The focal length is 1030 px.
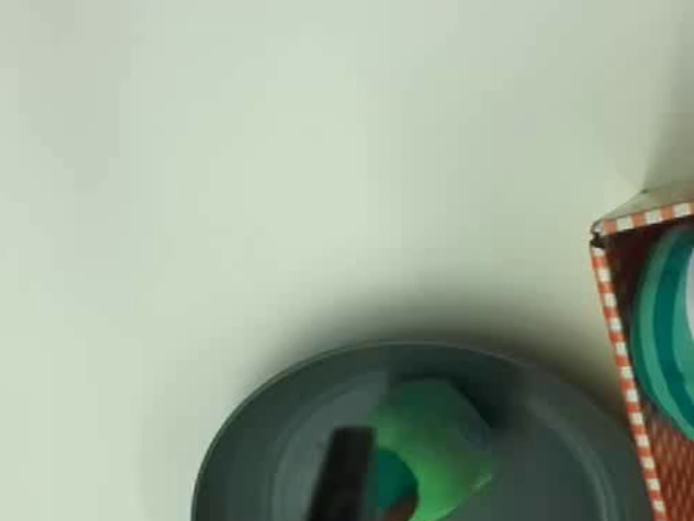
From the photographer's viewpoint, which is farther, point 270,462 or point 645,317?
point 270,462

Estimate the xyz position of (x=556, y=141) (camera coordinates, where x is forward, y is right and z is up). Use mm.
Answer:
(476, 97, 55)

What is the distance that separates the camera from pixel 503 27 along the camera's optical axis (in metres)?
0.463

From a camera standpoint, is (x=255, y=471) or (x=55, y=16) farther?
(x=255, y=471)

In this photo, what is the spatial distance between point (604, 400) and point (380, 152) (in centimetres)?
16.9

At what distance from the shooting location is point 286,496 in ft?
1.872

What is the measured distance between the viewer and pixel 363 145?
1.626 ft

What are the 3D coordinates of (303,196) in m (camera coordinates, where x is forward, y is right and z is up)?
(0.512, -0.020, 0.031)

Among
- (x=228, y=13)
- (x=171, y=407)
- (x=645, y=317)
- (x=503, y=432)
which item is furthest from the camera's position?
(x=171, y=407)

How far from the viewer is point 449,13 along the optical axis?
0.465 m

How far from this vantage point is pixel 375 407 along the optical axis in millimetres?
508

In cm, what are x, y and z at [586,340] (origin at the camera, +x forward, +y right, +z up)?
(50.8, 12.0, -4.0)

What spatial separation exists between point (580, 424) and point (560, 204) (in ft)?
0.363

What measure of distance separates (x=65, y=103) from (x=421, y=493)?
0.253 m

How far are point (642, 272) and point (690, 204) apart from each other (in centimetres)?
4.9

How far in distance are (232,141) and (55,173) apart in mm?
94

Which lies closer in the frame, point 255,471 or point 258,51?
point 258,51

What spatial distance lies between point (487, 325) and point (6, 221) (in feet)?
0.825

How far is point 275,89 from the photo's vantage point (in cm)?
49.5

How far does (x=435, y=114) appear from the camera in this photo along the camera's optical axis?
483 millimetres

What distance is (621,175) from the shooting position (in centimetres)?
47.5

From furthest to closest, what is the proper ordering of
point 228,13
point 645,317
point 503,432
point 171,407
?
point 171,407 → point 503,432 → point 228,13 → point 645,317

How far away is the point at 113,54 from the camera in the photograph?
1.657 ft
